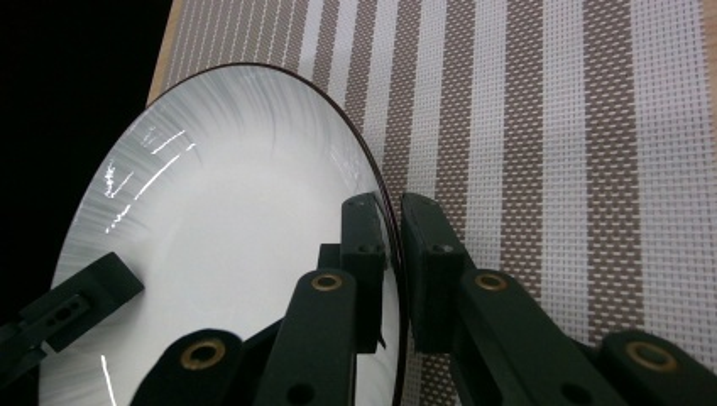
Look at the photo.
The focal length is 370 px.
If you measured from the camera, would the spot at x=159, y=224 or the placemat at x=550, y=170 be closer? The closer one is the placemat at x=550, y=170.
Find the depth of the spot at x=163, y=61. It's 29.2 cm away.
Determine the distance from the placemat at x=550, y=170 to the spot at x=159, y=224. I get 17.7 cm.
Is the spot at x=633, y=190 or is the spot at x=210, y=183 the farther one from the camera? The more distant is the spot at x=210, y=183.
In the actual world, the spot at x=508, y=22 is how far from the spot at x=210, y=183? Roughly 14.4 cm.
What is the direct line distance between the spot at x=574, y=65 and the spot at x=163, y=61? My estimate is 29.4 cm.
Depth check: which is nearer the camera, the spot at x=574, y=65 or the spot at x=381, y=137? Going with the spot at x=574, y=65.
